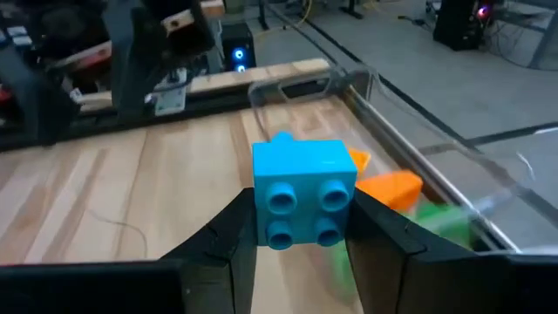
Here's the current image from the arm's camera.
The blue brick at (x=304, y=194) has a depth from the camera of 90 mm.
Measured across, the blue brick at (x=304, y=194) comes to 32 mm.
